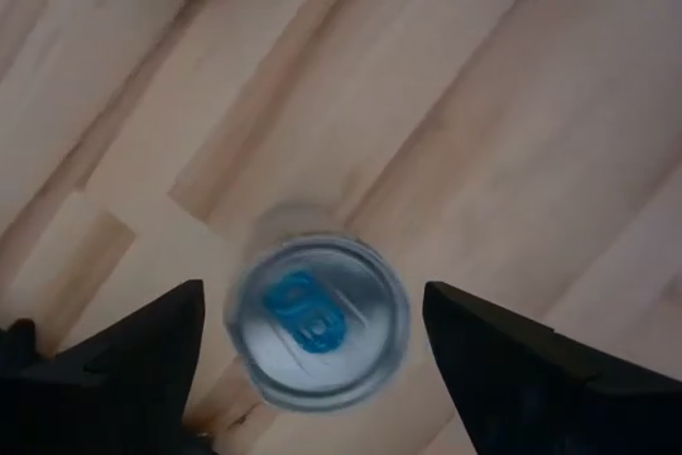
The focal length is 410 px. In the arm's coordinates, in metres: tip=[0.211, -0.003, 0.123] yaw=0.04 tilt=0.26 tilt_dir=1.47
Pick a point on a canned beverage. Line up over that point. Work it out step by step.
Canned beverage: at (317, 309)
Going straight down, the gripper lands at: (322, 300)
Gap right in the picture ≈ -0.001 m
Gap up in the picture ≈ -0.002 m
Picture right, in the arm's axes = (cos(yaw), sin(yaw)) = (cos(0.04), sin(0.04)) = (0.999, 0.040)
Picture up, in the arm's axes = (-sin(yaw), cos(yaw)) = (-0.040, 0.999)
Move = gap right × picture right + gap up × picture up = -0.001 × (0.999, 0.040) + (-0.002) × (-0.040, 0.999) = (-0.001, -0.002) m
Goal = tip + move = (0.211, -0.003) + (-0.001, -0.002) = (0.210, -0.005) m
Distance to move = √((-0.001)² + (-0.002)²) = 0.002 m
Lined up before moving (within 0.02 m)? 0.002 < 0.02, so yes
